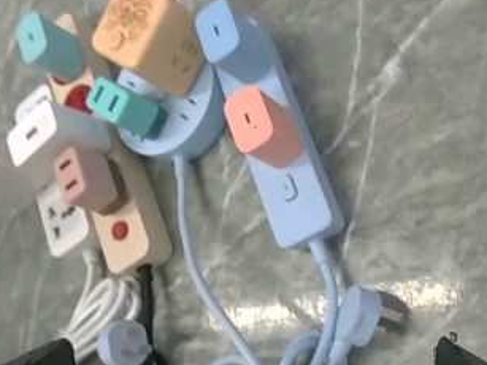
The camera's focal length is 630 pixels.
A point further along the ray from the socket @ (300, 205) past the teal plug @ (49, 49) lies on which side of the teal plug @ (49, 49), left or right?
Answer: left
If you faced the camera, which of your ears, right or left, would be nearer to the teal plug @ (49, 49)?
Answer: right
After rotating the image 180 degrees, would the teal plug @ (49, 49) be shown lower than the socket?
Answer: yes
